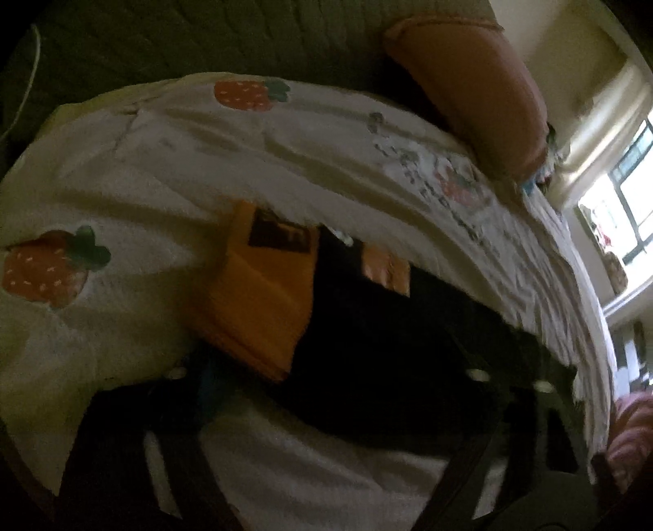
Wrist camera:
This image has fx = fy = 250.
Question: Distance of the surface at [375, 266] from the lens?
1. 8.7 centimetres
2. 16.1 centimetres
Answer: 2. 16.1 centimetres

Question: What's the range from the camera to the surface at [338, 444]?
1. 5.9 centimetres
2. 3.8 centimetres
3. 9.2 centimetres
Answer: 3. 9.2 centimetres

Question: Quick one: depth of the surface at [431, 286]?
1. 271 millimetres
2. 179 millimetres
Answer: 2. 179 millimetres

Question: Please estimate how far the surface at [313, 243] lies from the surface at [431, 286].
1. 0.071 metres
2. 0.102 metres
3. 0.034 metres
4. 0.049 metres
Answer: 2. 0.102 metres

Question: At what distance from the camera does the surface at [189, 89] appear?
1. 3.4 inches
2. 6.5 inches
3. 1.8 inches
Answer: 2. 6.5 inches

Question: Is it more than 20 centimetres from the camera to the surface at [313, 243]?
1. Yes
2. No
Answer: 2. No

